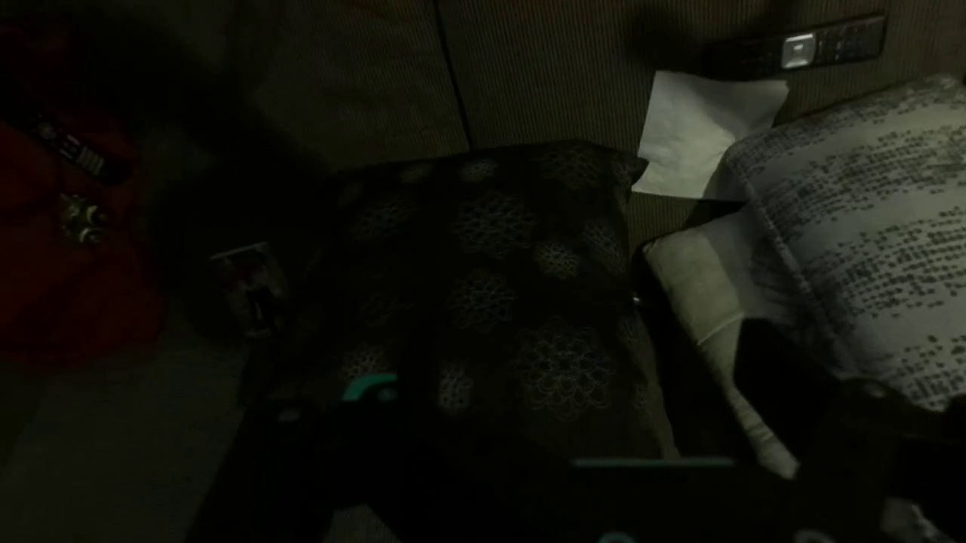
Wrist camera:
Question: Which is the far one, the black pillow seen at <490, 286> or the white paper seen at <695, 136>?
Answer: The white paper.

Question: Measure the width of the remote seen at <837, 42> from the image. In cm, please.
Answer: 4.3cm.

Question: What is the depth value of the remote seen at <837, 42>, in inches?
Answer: 25.1in.

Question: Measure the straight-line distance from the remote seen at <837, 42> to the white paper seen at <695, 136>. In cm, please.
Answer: 17.8cm.

